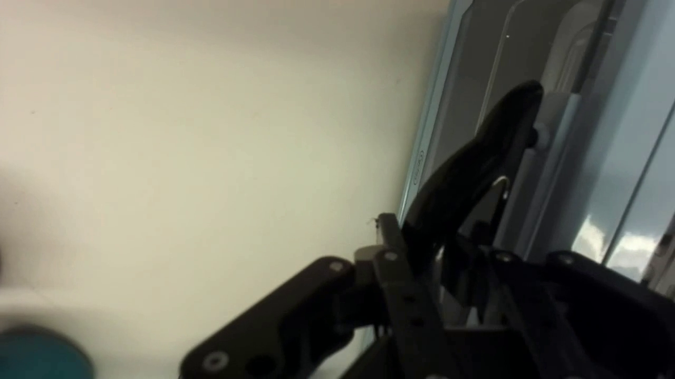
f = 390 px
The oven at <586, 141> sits 5 in from the camera.
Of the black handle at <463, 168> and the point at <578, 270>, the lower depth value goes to the point at <578, 270>.
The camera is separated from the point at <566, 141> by 5 in.
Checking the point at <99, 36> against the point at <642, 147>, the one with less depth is the point at <642, 147>.
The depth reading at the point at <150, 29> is 11 in.
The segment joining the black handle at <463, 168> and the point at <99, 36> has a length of 11 in.
